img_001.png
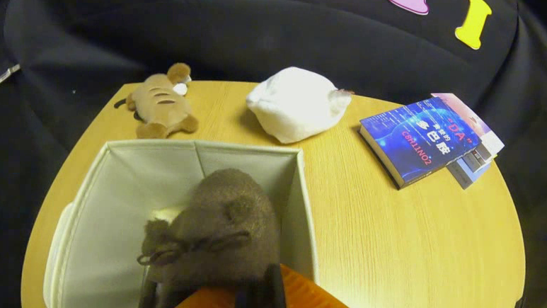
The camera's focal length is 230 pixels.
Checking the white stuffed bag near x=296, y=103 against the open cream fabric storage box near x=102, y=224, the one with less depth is the open cream fabric storage box.
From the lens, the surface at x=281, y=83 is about 374 mm away.
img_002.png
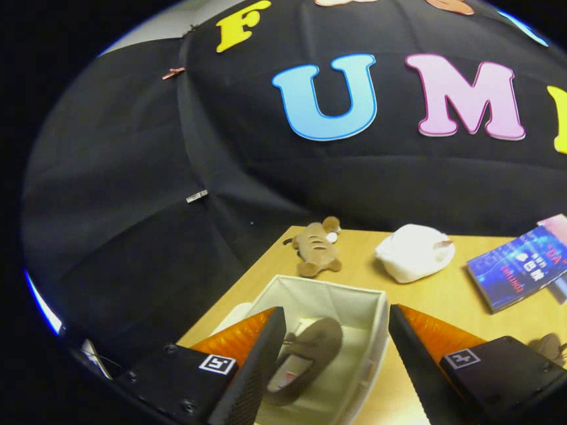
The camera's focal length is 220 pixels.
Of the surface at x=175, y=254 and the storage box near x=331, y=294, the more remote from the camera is the surface at x=175, y=254.
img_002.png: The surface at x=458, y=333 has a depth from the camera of 68 mm.
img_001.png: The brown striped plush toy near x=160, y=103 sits 403 mm from the camera.
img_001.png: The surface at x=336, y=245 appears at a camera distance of 308 mm.
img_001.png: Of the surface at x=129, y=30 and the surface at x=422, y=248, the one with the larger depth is the surface at x=129, y=30.
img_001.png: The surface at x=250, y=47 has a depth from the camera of 549 mm.
